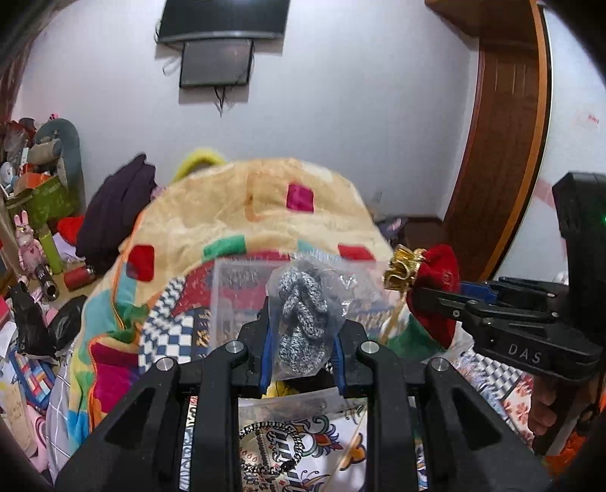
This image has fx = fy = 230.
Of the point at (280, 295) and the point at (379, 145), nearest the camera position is the point at (280, 295).
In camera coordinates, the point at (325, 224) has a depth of 25.0 in.
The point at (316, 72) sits 45.3 in from the camera.
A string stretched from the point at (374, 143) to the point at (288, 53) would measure 34.4 in.
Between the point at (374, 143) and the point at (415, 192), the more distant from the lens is the point at (415, 192).
